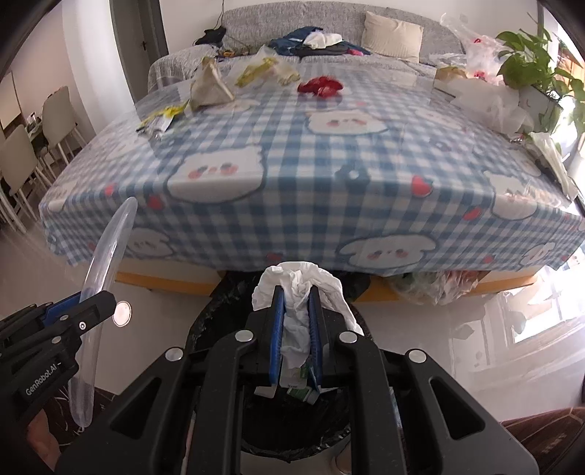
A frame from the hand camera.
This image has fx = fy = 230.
Give the 3D distance separating the crumpled white tissue at (x=298, y=289) and point (x=141, y=285).
(1) 180 centimetres
(2) 330 centimetres
(3) 98 centimetres
(4) 54 centimetres
4
What is the true 3D distance from point (x=420, y=311) to the round bin at (x=293, y=420)?
(1) 45 centimetres
(2) 24 centimetres
1
Depth to the crumpled white tissue at (x=298, y=289), please.
(1) 5 centimetres
(2) 4 centimetres
(3) 8 centimetres
(4) 11 centimetres
4
Could you check which is nearer to the camera, the round bin at (x=293, y=420) or point (x=141, y=285)?
(1) the round bin at (x=293, y=420)
(2) point (x=141, y=285)
1
As seen in the photo, which lies farther from the camera: point (x=399, y=257) or point (x=263, y=406)?
(1) point (x=263, y=406)
(2) point (x=399, y=257)
1
Camera-to-point (x=208, y=329) range?
(1) 15 centimetres
(2) 32 centimetres
2
Point (x=420, y=311) or point (x=272, y=117): which one is nearer the camera?
(1) point (x=272, y=117)
(2) point (x=420, y=311)
1
Estimate the distance from the camera to point (x=477, y=326).
(1) 51 centimetres
(2) 25 centimetres
1
